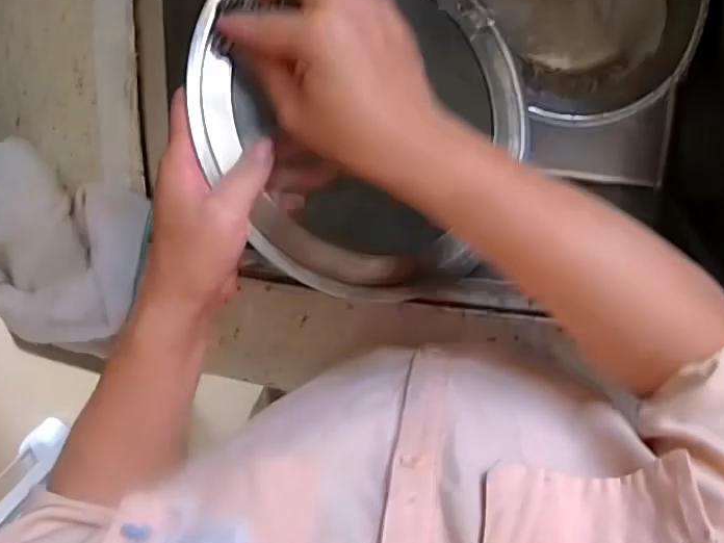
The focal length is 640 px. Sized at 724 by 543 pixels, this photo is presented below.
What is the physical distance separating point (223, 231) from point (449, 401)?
15.1 centimetres

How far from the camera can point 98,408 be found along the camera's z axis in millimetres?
344

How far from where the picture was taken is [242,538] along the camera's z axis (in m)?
0.266

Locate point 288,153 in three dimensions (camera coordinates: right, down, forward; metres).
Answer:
(-0.039, -0.063, 0.336)

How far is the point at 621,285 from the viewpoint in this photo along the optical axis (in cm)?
29.5

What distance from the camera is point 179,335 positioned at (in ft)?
1.081

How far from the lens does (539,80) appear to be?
51.8 cm

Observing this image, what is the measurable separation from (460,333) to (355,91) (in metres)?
0.205

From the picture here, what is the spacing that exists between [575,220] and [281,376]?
278 millimetres

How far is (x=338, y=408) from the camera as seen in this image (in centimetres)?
35.5

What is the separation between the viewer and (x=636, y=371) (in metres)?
0.312

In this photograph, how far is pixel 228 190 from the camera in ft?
1.020

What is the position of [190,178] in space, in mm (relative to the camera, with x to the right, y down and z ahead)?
(-87, -47, 314)

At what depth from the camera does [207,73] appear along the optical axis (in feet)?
1.055

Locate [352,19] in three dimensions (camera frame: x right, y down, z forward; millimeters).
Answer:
(-2, -118, 285)
